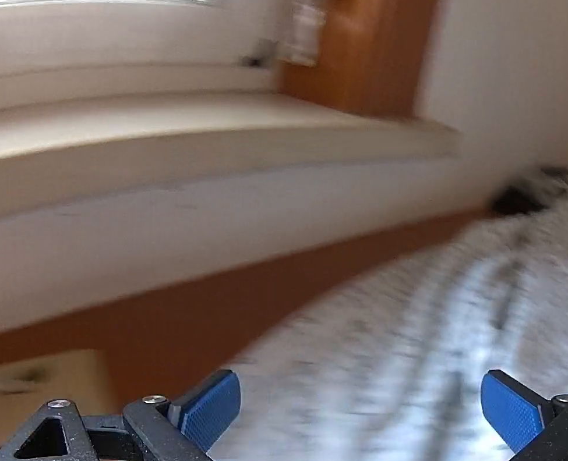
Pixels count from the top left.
Quick one: the spot at pixel (x=562, y=142) nearer the lens than the spot at pixel (x=366, y=151)?
Options: Yes | No
=> No
How much distance separates the camera from the spot at pixel (x=115, y=23)?
Options: 28.2 centimeters | 16.8 centimeters
=> 28.2 centimeters
Guess how far the spot at pixel (x=158, y=327) is from the lens.
Options: 24.7 centimeters | 41.7 centimeters
=> 24.7 centimeters
